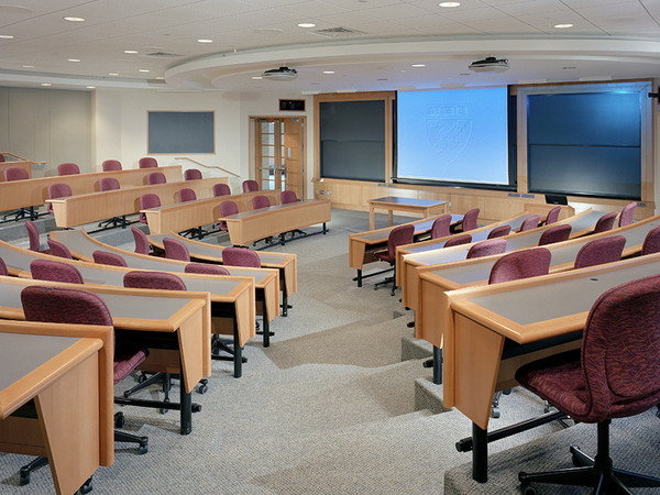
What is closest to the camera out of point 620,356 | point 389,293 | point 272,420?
point 620,356

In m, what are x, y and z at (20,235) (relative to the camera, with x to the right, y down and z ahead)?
(-5.35, -0.20, 10.62)

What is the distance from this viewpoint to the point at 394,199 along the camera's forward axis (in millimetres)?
12047

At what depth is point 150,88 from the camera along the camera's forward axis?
51.9 feet

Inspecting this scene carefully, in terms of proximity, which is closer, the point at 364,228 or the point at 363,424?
the point at 363,424

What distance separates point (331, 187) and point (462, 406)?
13712 mm

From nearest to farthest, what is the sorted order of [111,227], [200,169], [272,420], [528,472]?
[528,472], [272,420], [111,227], [200,169]

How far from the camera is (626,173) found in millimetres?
11438

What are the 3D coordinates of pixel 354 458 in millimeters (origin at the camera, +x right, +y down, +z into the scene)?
(126, 1072, 3131)

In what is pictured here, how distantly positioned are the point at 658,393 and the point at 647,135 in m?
10.3

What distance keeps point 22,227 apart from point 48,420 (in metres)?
9.57

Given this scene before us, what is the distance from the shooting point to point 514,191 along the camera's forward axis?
12.9m

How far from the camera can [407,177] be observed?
14.8 m

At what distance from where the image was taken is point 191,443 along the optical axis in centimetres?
350

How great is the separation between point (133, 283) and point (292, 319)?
8.71ft

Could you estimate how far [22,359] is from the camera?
7.65 feet

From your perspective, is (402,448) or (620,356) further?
(402,448)

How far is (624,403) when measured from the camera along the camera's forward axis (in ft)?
7.07

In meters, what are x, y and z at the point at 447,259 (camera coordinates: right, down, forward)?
(1.01, 0.10, 5.30)

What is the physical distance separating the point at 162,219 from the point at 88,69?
15.5 ft

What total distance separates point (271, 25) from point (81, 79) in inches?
346

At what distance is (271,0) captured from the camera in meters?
5.96
